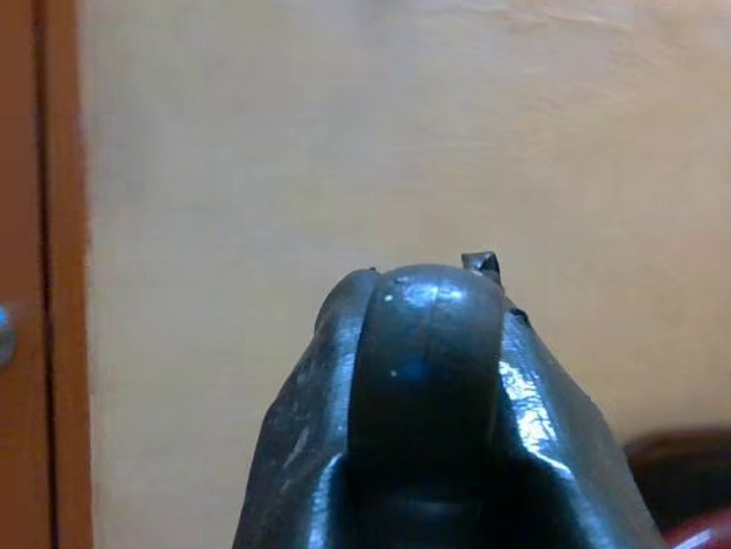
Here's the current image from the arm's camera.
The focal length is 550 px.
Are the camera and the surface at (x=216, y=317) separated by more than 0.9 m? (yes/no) No.
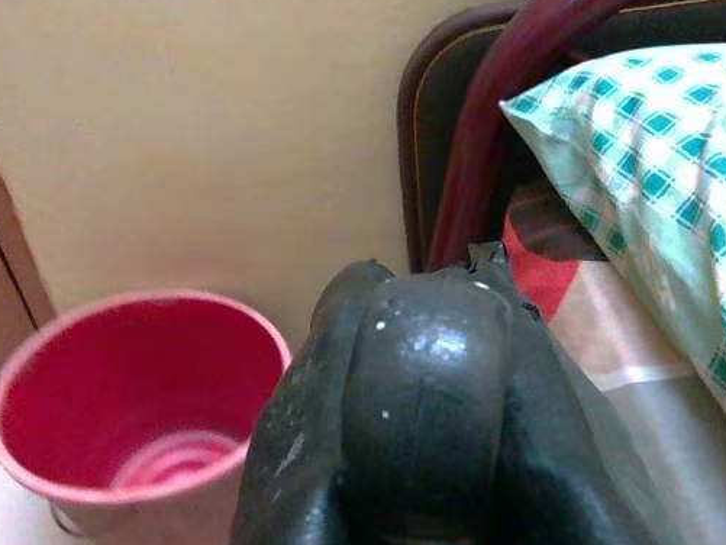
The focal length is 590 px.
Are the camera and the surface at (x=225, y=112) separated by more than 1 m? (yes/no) No.
